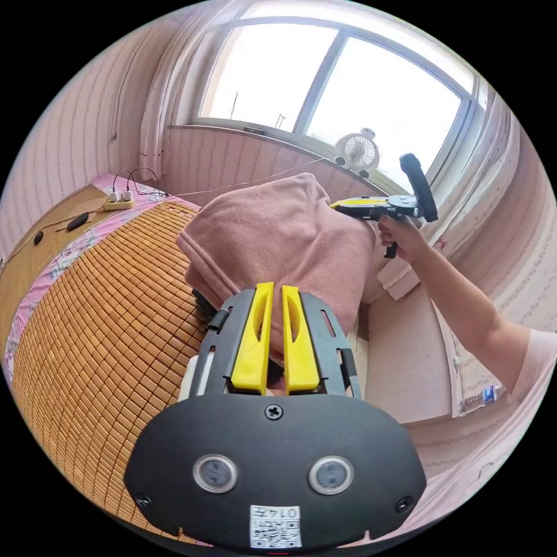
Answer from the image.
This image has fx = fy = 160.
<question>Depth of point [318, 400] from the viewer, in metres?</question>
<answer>about 0.049 m</answer>
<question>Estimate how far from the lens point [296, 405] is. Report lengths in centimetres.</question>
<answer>about 4.7 cm</answer>
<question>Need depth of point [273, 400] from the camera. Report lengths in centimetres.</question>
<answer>about 4.9 cm</answer>
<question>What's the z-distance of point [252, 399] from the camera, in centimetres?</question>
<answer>about 4.9 cm</answer>
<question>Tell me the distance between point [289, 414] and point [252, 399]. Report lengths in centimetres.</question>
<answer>about 1.4 cm</answer>
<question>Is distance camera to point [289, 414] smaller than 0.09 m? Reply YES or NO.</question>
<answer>YES</answer>
